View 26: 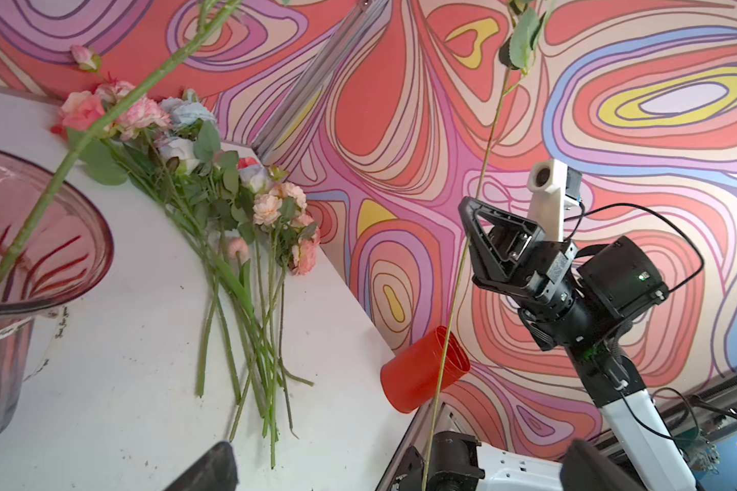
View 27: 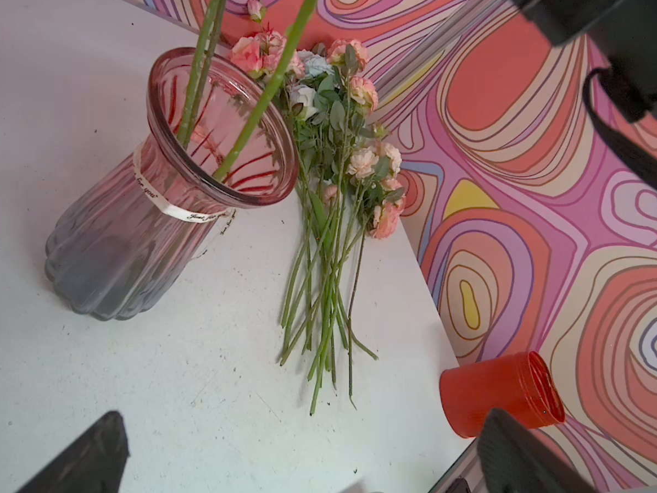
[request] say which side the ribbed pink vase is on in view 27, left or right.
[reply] left
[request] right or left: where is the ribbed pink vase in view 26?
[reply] left
